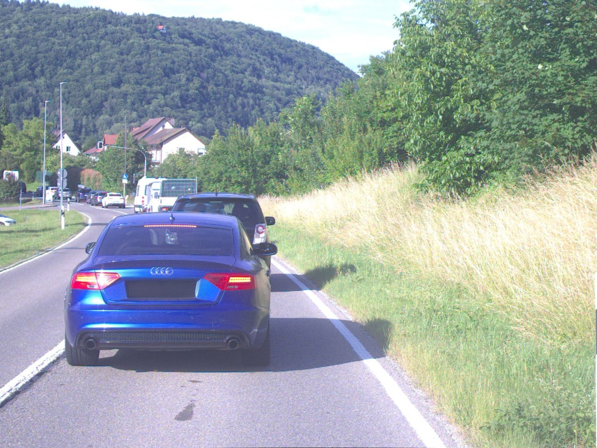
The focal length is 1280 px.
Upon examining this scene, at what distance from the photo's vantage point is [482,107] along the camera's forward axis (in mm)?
33469

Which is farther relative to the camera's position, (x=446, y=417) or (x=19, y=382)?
(x=19, y=382)

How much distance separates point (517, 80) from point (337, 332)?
15454 mm

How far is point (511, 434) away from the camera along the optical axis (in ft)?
25.2

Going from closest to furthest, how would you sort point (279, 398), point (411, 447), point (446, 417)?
point (411, 447)
point (446, 417)
point (279, 398)

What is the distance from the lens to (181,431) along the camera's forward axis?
8.45 meters

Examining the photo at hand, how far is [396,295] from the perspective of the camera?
17472mm

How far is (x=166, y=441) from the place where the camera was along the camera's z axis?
8.08 m

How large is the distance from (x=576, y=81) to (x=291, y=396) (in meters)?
17.3

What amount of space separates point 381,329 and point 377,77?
184 ft

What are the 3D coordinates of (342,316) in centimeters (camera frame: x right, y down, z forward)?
(58, 120, 1681)

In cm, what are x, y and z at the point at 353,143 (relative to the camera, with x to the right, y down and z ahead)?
(253, -368, 5857)

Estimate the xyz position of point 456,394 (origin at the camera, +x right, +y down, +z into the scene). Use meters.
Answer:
(1.18, 1.26, 9.51)

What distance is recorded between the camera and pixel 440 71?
110 ft

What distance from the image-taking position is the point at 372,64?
70609 millimetres

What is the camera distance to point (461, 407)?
873 cm

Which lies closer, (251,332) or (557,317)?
(251,332)

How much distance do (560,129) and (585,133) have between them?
820mm

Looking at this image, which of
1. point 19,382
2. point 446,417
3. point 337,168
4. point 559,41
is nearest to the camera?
point 446,417

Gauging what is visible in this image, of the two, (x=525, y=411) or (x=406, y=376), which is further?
(x=406, y=376)

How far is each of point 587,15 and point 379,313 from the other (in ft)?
40.7

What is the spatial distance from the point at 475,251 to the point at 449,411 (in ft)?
39.1

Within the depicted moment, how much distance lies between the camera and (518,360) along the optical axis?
1082 cm
